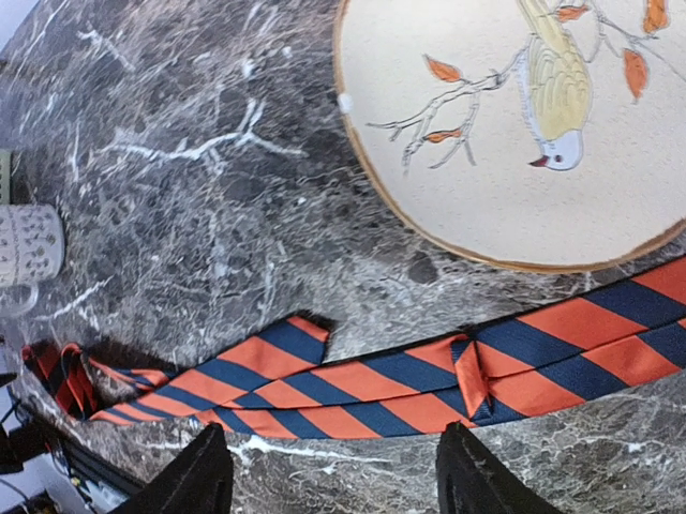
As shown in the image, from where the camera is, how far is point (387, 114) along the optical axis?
16.9cm

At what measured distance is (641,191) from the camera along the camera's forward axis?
12.5 cm

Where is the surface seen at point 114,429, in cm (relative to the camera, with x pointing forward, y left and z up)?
(34.0, 25.3, -19.9)

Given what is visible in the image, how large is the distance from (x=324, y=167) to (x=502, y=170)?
0.317 feet

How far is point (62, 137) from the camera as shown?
322 millimetres

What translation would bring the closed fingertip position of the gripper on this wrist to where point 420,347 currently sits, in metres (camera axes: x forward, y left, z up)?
(0.096, -0.047, 0.004)

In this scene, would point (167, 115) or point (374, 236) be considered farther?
point (167, 115)

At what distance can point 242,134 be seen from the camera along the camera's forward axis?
0.222 meters

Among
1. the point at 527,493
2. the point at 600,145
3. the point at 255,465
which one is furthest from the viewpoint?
the point at 255,465

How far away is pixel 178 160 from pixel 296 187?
10.3 cm

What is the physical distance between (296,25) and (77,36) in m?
0.317

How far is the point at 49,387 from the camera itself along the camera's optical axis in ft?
1.122

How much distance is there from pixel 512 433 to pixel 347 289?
5.02 inches

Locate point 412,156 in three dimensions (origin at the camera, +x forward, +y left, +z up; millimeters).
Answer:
(168, -38, 48)

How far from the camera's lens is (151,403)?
0.274 metres

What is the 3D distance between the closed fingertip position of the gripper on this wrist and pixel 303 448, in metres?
0.161

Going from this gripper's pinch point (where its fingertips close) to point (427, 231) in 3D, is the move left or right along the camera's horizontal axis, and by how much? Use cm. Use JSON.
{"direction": "right", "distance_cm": 4.1}

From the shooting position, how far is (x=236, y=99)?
22.1 cm

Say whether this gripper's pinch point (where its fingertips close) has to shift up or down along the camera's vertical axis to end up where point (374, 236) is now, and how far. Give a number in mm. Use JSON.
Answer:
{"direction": "up", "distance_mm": 64}

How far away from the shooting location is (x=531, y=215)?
0.490 ft

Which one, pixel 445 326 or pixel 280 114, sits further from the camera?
pixel 280 114

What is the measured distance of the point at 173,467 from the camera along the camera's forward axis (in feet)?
0.223

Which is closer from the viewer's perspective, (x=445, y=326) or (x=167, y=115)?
(x=445, y=326)

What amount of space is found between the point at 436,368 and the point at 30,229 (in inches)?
15.40

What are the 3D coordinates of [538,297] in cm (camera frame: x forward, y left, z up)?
(16.5, -10.3, -2.0)

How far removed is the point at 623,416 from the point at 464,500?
0.488ft

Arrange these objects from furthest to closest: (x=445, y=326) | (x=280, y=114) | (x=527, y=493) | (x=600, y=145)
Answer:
(x=280, y=114) > (x=445, y=326) > (x=600, y=145) > (x=527, y=493)
